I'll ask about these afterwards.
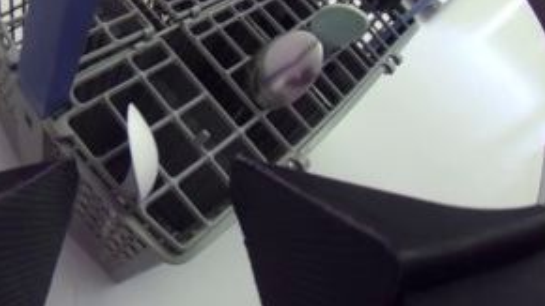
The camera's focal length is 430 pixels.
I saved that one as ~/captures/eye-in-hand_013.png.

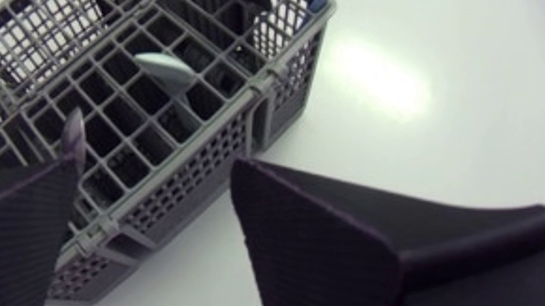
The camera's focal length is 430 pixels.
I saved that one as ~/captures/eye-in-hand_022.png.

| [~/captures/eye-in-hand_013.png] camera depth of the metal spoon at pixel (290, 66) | 16 cm. |
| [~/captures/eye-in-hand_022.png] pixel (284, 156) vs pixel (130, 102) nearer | Pixel (130, 102). |
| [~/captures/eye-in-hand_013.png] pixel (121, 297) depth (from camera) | 23 cm. |
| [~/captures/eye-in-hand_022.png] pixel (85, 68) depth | 19 cm. |
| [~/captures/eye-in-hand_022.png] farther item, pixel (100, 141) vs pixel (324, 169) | Pixel (324, 169). |
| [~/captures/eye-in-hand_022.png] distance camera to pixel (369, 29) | 34 cm. |
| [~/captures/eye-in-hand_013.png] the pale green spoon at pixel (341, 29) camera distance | 19 cm. |
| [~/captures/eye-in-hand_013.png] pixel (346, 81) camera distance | 20 cm. |
